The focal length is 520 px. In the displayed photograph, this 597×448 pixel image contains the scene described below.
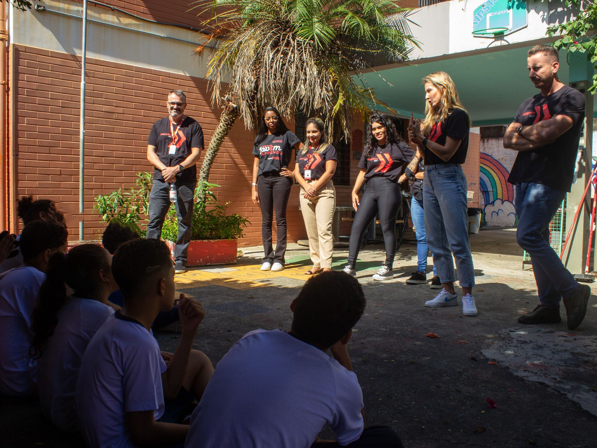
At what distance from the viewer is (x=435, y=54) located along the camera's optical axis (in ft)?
24.4

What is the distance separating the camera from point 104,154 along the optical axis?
761 centimetres

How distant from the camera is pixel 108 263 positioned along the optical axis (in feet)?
6.97

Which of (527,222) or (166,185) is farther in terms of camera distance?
(166,185)

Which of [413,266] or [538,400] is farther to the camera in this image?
[413,266]

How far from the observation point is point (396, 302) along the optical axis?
469 centimetres

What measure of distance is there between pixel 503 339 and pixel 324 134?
5.06 meters

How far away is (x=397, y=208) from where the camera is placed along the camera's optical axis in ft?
19.0

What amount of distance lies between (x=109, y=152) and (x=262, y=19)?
300 centimetres

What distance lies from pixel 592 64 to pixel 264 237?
4418mm

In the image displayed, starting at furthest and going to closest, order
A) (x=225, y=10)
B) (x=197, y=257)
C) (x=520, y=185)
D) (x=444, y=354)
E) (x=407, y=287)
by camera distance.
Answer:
1. (x=225, y=10)
2. (x=197, y=257)
3. (x=407, y=287)
4. (x=520, y=185)
5. (x=444, y=354)

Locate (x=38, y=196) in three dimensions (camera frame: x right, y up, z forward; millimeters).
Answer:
(-3489, 362, 7023)

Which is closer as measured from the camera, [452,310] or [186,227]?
[452,310]

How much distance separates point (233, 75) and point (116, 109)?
180 centimetres

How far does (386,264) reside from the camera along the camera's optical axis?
601 centimetres

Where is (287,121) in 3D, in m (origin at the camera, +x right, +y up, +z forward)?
(-0.21, 1.92, 9.74)

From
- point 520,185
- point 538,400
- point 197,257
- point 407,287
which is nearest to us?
point 538,400

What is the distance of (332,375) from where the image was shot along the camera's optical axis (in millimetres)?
1435

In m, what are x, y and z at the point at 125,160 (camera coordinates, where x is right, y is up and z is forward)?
(-2.59, 0.95, 7.84)

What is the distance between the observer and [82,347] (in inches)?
80.0

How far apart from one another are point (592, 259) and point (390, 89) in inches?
209

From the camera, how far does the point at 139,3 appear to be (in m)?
7.91

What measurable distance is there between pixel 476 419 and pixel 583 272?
4.63 metres
